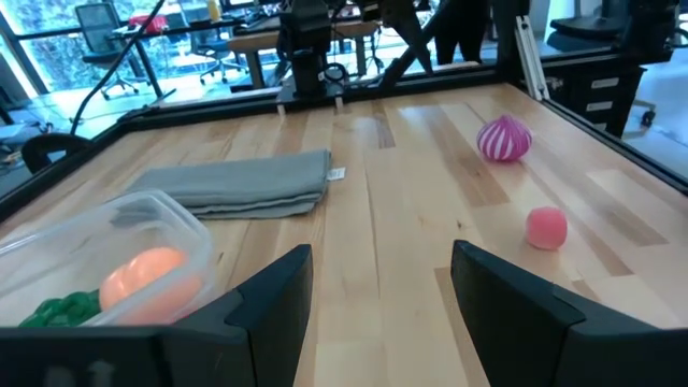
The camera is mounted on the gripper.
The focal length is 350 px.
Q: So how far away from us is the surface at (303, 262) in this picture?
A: 90 millimetres or so.
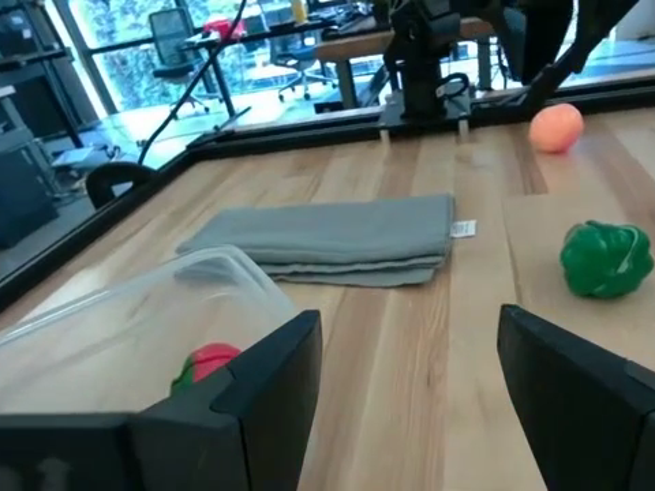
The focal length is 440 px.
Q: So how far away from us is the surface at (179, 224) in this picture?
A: 525 millimetres or so.
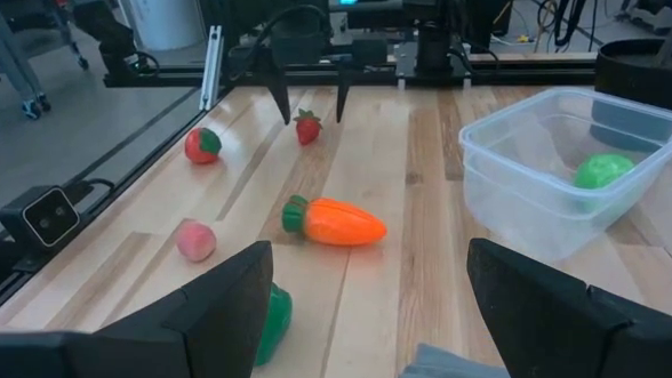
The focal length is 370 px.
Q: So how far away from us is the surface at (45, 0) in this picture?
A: 3504 millimetres or so.
